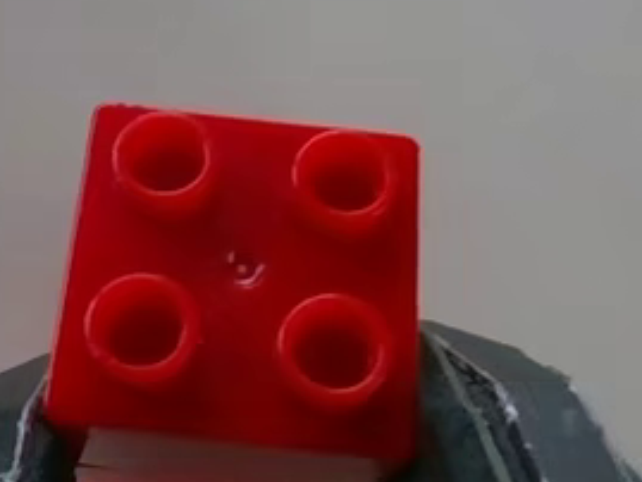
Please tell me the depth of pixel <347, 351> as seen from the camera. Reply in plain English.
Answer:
From where the picture was taken, pixel <347, 351> is about 82 mm away.
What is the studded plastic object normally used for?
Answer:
Building things in play
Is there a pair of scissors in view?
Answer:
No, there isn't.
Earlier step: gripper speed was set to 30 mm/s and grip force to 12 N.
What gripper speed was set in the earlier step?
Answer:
The gripper speed was set to 30 mm/s.
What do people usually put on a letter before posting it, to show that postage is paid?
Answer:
A stamp
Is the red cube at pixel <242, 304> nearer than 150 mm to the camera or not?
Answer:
yes
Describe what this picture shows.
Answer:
A red plastic toy brick with hollow round studs is seen close up between two dark gripper fingers, against a plain grey background.
